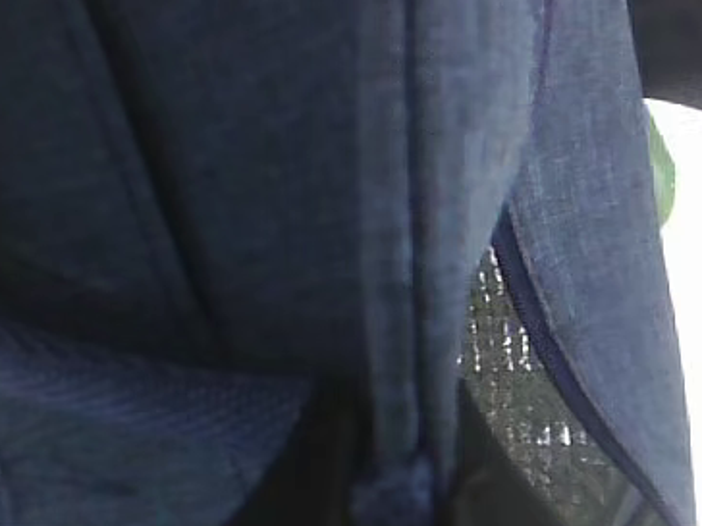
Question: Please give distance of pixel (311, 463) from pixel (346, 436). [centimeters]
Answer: 0.6 centimeters

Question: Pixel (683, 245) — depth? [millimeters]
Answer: 390 millimeters

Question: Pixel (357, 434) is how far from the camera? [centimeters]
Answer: 10.2 centimeters

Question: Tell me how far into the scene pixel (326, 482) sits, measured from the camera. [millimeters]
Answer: 92 millimeters

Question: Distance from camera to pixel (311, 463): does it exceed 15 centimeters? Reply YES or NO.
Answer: NO

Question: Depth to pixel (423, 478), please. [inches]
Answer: 3.7 inches

